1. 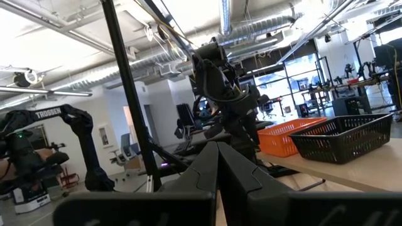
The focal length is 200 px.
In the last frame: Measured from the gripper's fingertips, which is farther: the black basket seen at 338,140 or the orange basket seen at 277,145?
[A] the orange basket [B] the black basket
[A]
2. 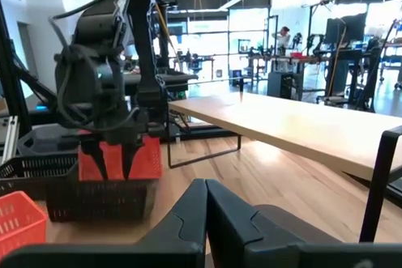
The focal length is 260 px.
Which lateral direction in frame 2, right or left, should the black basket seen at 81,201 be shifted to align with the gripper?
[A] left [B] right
[B]
